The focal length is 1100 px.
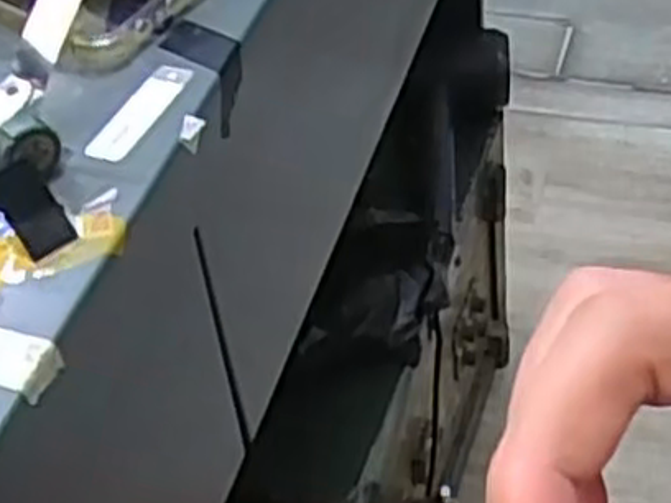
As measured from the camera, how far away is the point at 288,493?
68.7cm

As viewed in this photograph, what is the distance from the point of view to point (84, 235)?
0.302 metres

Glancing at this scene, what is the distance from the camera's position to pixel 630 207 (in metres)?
1.336

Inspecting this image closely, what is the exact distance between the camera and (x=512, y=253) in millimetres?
1304

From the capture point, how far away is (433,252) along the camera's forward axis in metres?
0.793

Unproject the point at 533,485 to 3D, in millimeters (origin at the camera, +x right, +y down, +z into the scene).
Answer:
(34, 40, 187)

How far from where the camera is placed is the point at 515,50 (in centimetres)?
172.7

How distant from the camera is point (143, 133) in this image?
33.3 cm

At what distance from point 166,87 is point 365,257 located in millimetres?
414

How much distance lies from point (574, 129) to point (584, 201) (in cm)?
16.9

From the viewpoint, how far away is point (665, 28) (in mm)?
1606

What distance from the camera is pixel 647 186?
4.468 feet

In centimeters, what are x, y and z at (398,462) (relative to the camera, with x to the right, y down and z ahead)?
(5.1, 16.6, 88.1)

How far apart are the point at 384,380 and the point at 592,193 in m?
0.697

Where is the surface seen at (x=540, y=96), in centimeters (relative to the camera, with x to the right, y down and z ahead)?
(28.8, -21.9, 152.6)

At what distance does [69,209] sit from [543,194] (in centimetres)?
110.9
